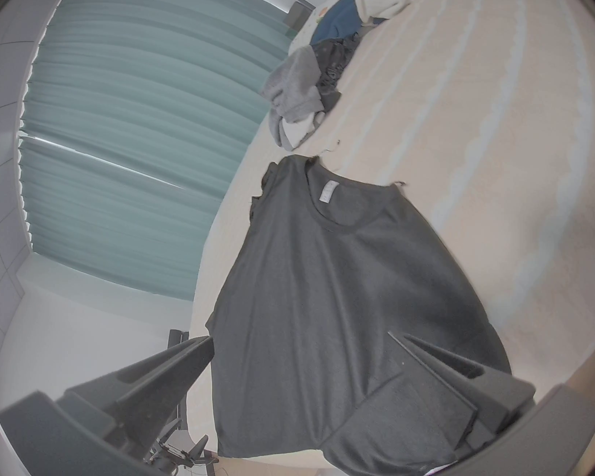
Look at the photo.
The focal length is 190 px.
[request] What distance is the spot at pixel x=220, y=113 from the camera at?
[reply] 126 cm.
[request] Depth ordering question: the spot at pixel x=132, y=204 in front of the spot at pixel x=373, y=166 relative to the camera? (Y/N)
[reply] N.
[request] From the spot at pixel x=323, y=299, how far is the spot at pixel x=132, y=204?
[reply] 207 cm.
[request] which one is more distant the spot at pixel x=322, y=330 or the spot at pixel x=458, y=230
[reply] The spot at pixel x=322, y=330.
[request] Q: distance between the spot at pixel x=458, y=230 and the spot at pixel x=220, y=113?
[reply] 167 cm.
